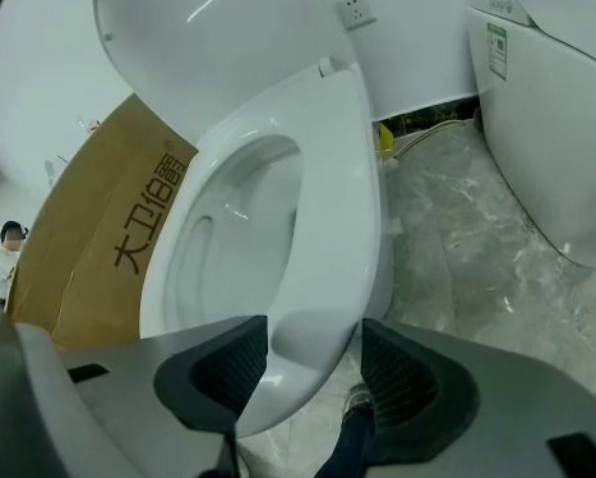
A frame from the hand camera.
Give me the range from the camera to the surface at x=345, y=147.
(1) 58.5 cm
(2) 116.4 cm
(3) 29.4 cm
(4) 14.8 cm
4

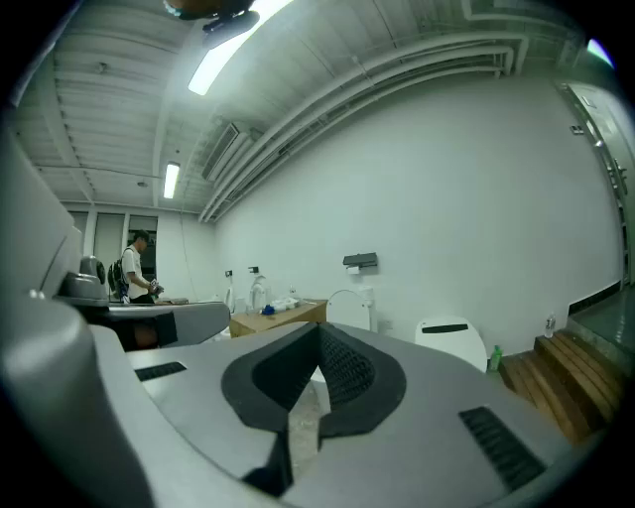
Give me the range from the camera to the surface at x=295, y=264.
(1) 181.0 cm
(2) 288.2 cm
1

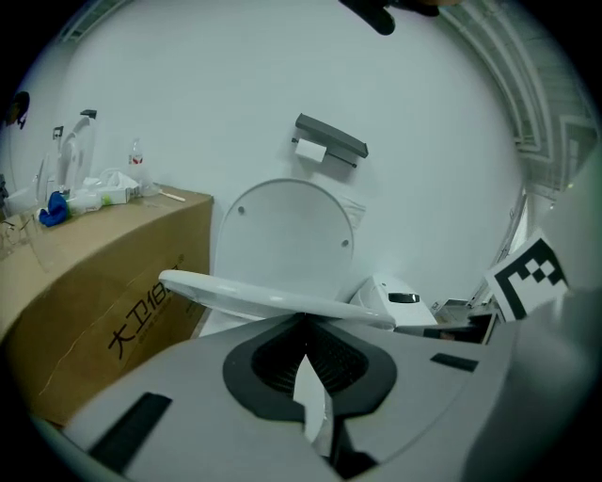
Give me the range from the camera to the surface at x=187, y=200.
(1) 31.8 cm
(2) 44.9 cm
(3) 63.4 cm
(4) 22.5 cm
2

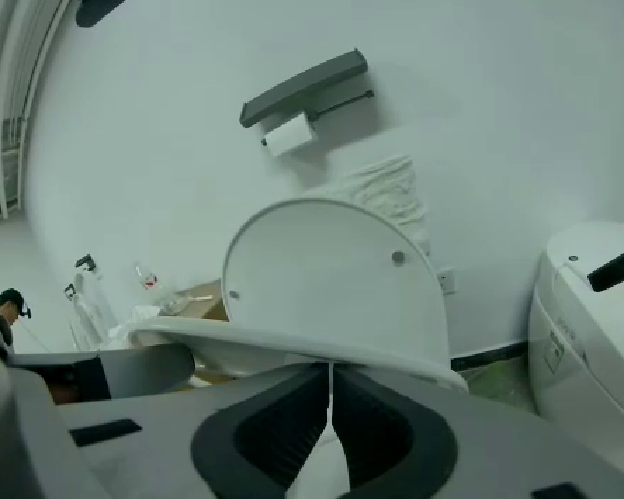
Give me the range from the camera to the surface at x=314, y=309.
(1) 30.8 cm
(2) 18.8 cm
1

